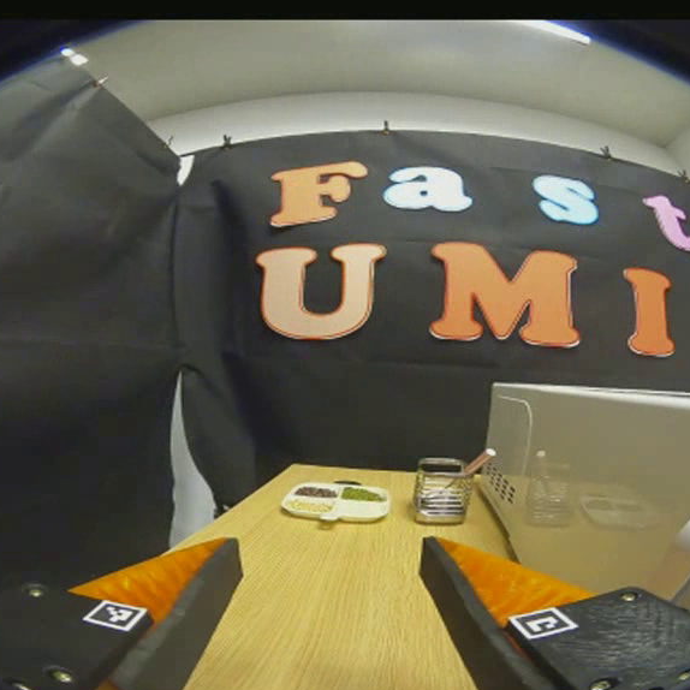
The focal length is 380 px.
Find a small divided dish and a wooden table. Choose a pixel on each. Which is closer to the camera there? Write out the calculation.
Small divided dish: pixel (335, 501), depth ~ 57.3 cm
Wooden table: pixel (329, 653), depth ~ 23.0 cm
Compare the depths: 23.0 < 57.3
Closer: wooden table
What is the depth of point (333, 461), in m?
0.973
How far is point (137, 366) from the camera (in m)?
0.879
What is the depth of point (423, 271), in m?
0.886
